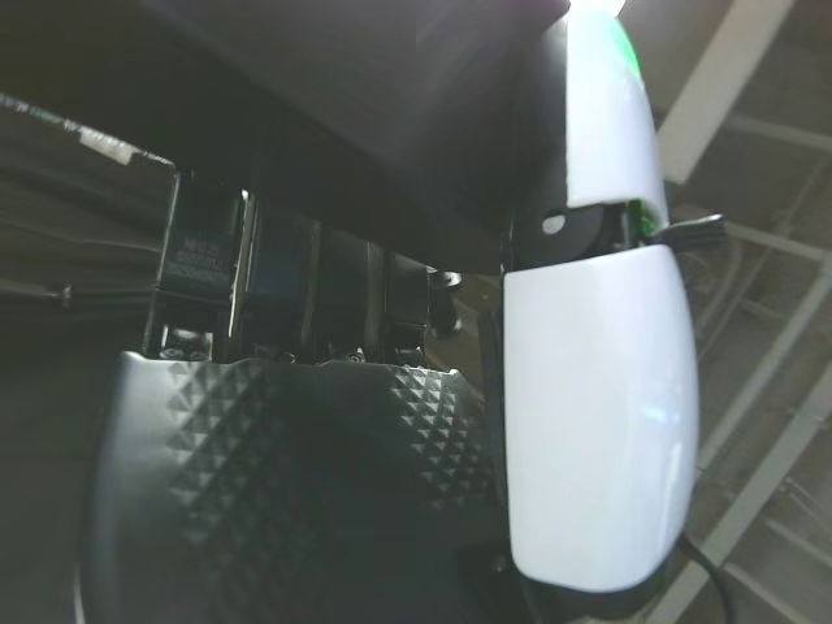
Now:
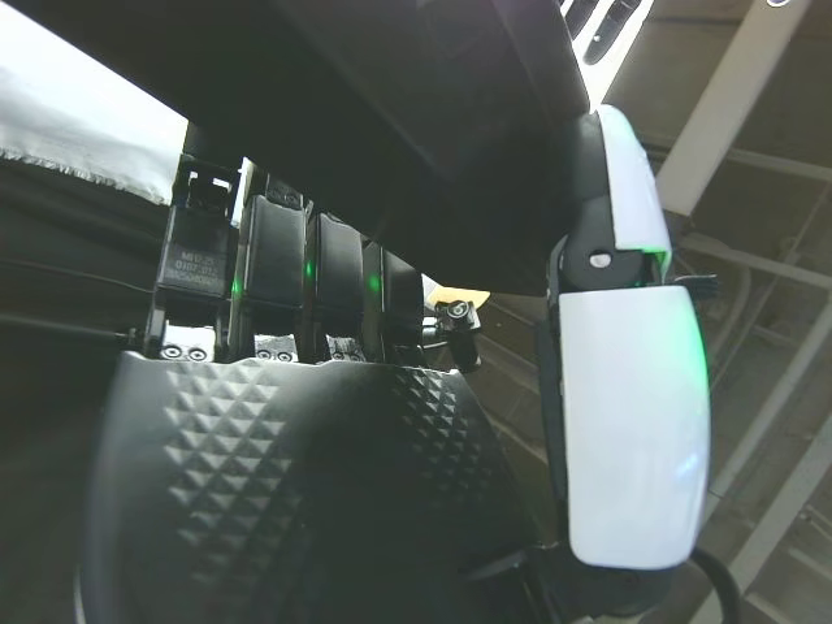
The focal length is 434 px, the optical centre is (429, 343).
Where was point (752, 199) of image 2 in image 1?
[747, 169]
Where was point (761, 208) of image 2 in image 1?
[756, 178]
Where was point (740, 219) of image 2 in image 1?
[734, 189]
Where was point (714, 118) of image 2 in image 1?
[713, 82]
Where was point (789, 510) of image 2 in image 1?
[769, 482]
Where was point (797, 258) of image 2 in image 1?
[790, 230]
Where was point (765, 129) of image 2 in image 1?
[764, 95]
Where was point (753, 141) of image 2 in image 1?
[752, 107]
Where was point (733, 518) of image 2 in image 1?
[714, 490]
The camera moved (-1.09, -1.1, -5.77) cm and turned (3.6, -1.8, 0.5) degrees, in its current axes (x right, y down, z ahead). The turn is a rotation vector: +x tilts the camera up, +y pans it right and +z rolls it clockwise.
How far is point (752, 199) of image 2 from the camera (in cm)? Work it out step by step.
In image 1: (747, 169)
Lens distortion: too large to triangulate
Depth ≈ 199.2 cm
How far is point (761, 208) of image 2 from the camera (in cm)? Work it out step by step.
In image 1: (756, 178)
Lens distortion: too large to triangulate
Depth ≈ 197.2 cm
